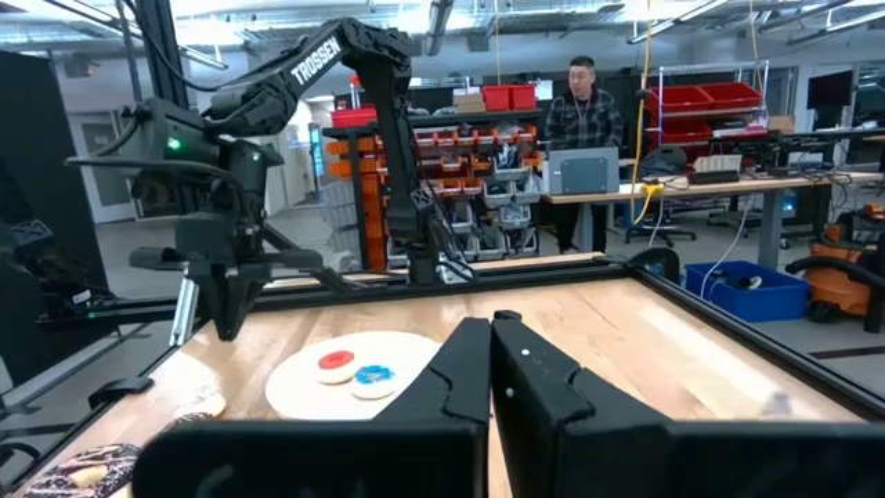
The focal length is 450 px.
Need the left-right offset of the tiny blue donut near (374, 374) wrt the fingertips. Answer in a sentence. Centering the tool tip on the tiny blue donut near (374, 374) calls for a sideways translation of 3.4 inches to the left.
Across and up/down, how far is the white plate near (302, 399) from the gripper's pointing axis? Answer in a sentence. In gripper coordinates, pointing the fingers straight at the white plate near (302, 399) calls for a shift of 6.0 inches to the left and 9.5 inches down.
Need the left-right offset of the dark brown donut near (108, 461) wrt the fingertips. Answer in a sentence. Centering the tool tip on the dark brown donut near (108, 461) calls for a sideways translation of 11.1 inches to the left.
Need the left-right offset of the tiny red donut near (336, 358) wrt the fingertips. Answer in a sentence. Centering the tool tip on the tiny red donut near (336, 358) calls for a sideways translation of 5.3 inches to the left.
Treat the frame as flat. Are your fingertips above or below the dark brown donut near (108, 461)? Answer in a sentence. In the frame, the fingertips are above the dark brown donut near (108, 461).
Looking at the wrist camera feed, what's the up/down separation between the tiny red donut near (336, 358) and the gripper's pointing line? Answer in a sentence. The gripper's vertical error to the tiny red donut near (336, 358), expressed in its own frame, is 9.5 inches down.
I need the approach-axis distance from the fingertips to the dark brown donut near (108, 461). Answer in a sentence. Only counting the approach direction, the dark brown donut near (108, 461) is forward of the fingertip plane by 7.0 inches.
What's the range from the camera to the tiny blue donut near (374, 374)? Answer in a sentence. The range from the camera to the tiny blue donut near (374, 374) is 19.1 inches.
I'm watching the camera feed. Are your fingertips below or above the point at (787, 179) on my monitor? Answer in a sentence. The fingertips appear below the point at (787, 179) in the frame.
